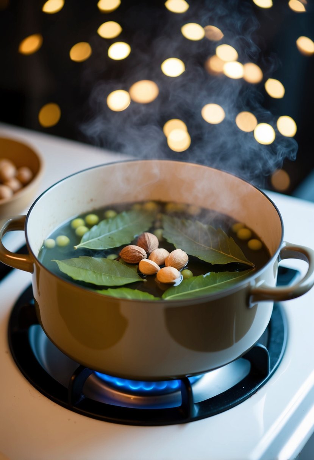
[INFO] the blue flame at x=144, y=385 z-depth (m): 0.585
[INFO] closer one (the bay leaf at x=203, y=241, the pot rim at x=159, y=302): pot rim
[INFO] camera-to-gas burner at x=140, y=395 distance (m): 0.580
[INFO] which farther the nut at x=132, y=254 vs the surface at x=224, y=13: surface at x=224, y=13
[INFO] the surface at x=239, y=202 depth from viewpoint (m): 0.650
